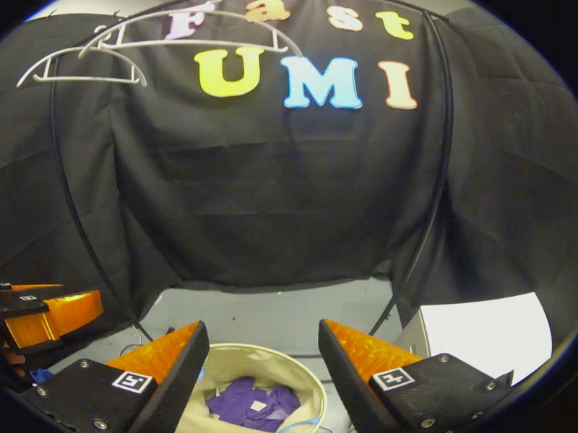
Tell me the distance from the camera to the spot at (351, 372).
80 mm
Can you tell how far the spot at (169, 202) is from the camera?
953 mm
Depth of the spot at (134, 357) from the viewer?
76 mm
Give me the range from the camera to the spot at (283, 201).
1006 mm
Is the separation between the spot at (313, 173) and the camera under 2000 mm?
yes
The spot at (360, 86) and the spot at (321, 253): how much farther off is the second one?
335 mm
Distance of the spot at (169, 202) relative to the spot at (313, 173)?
664 mm
